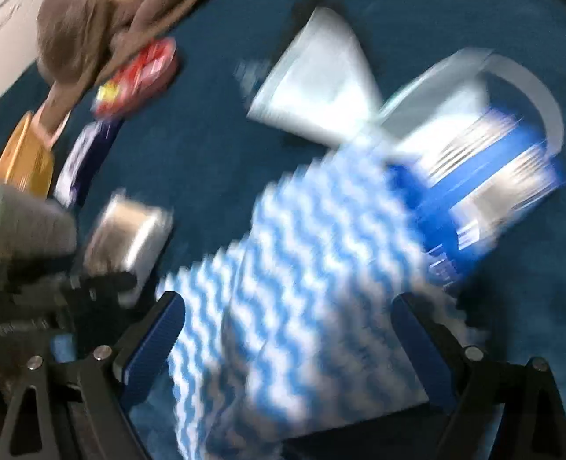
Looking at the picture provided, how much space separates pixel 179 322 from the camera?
104mm

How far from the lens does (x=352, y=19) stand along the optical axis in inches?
8.69

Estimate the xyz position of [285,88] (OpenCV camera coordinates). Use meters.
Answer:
(0.002, -0.079, 0.137)

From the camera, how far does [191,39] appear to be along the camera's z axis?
320mm

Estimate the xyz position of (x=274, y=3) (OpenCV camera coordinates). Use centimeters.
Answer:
(-1.2, -32.2, 28.5)

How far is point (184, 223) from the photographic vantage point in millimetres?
192

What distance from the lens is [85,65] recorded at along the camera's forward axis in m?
0.390

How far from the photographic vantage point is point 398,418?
0.334ft

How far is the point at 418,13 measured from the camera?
0.647ft

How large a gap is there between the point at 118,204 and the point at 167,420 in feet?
0.554

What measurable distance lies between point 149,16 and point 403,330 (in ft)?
2.042

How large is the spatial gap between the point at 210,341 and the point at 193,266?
60 millimetres

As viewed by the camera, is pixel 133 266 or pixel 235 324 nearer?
pixel 235 324

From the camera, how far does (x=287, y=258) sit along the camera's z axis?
128 mm

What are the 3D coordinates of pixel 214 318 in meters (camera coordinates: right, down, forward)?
(-0.038, 0.048, 0.139)

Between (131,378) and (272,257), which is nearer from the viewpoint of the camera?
(131,378)

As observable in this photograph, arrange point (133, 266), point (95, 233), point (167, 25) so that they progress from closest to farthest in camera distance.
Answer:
point (133, 266)
point (95, 233)
point (167, 25)

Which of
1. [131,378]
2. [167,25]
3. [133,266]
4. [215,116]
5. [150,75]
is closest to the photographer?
[131,378]

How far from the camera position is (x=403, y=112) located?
0.123 m

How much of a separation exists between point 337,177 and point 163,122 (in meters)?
0.215

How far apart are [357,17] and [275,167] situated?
0.212 meters

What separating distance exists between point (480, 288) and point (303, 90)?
14.5 cm

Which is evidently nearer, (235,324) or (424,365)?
(424,365)
